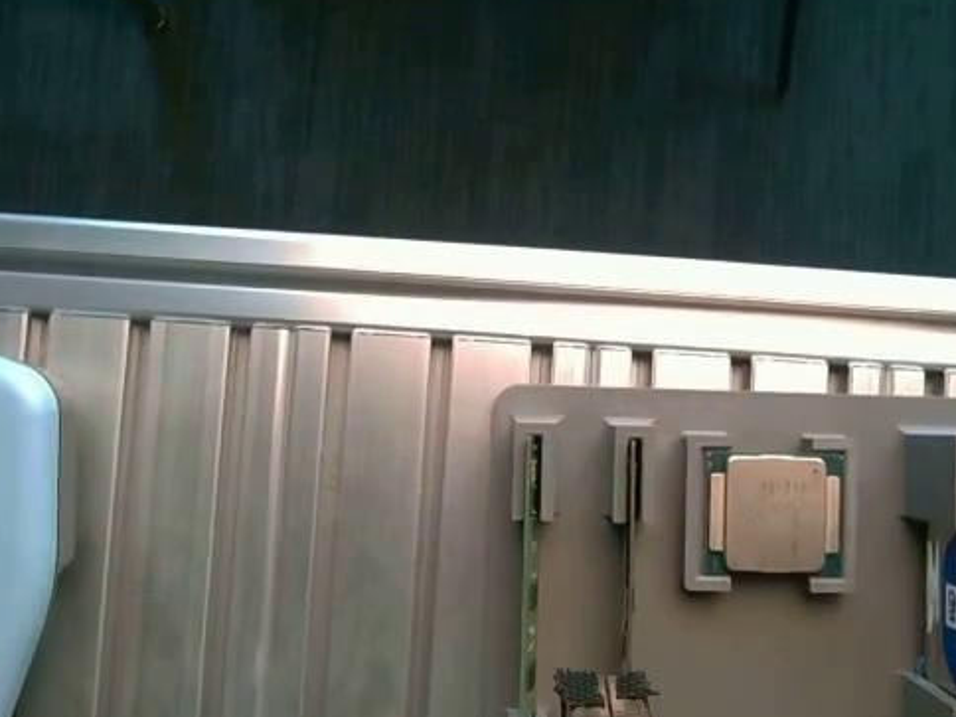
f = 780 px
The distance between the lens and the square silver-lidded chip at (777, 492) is 28.9 cm.
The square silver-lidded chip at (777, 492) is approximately 3.8 cm in width.
